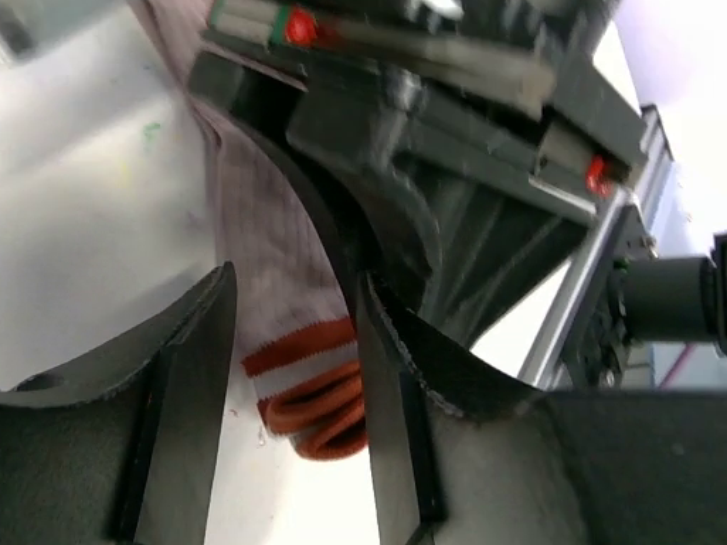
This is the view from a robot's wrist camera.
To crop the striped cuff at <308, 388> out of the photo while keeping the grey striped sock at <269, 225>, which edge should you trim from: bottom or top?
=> bottom
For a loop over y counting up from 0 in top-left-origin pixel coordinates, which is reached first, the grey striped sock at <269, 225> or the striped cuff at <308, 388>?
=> the grey striped sock
